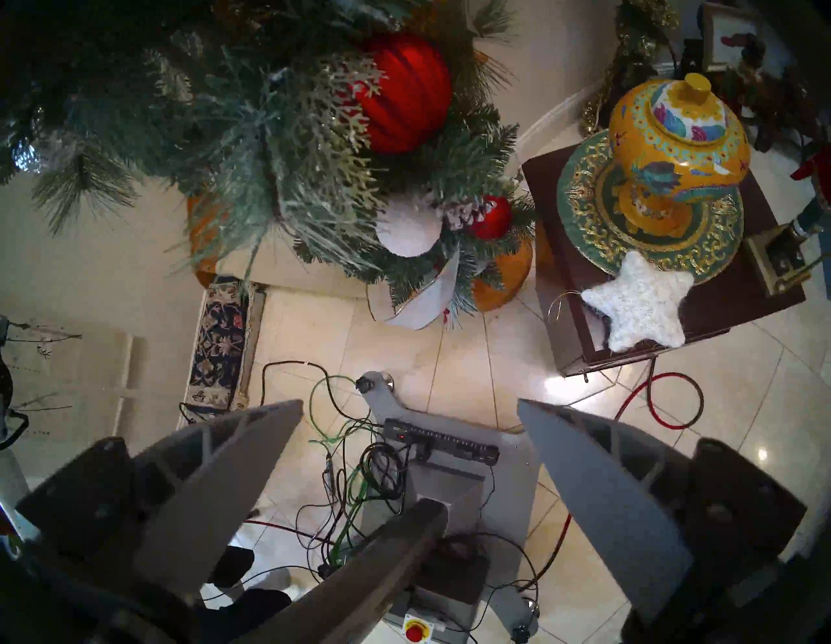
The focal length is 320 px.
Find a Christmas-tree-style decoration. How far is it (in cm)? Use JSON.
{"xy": [269, 135], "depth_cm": 14.4}
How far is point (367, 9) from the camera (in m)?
0.127
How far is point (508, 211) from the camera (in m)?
0.415
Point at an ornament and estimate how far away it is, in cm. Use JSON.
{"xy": [638, 306], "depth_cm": 32.7}
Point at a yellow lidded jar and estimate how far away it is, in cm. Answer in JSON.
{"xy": [673, 135], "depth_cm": 23.4}
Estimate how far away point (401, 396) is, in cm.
119.8
